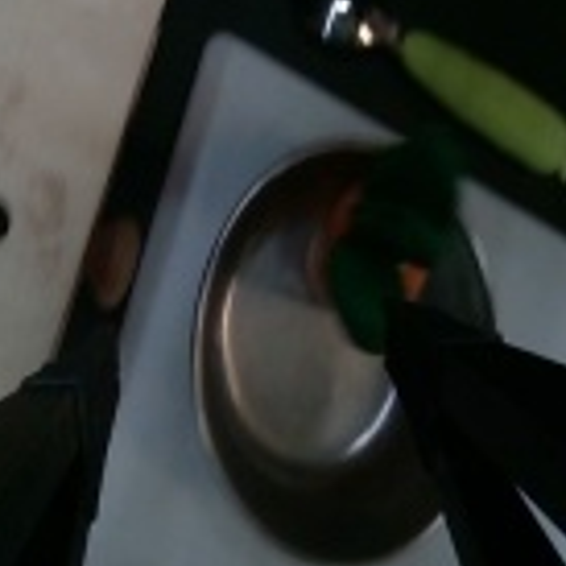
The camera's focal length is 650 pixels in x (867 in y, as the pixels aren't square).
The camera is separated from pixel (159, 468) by 27.8 centimetres.
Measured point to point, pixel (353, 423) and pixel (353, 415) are 0.3 centimetres apart.
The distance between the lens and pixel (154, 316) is 27.6 centimetres.
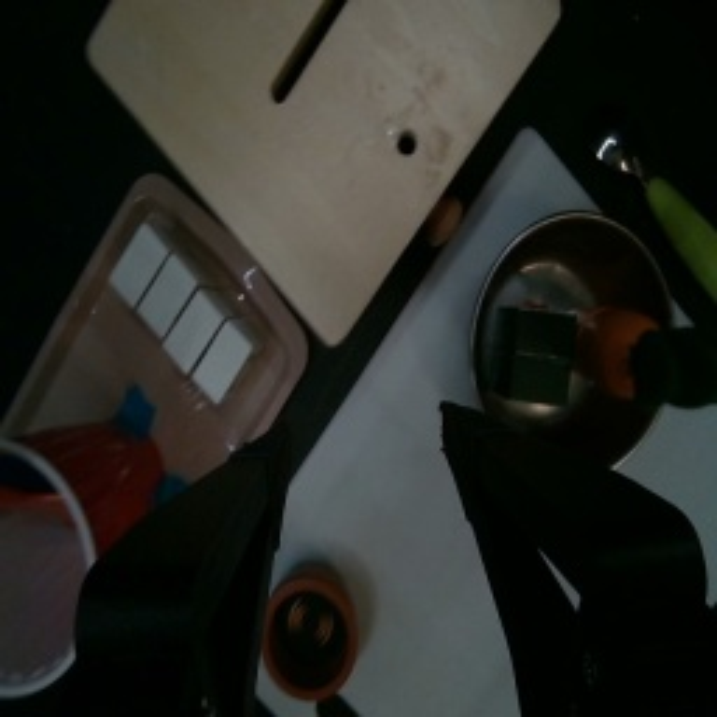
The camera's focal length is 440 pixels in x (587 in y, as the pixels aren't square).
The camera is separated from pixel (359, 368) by 32.6 centimetres.
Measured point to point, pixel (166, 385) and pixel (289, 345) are 10.2 centimetres apart.
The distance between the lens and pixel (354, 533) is 33.5 centimetres.
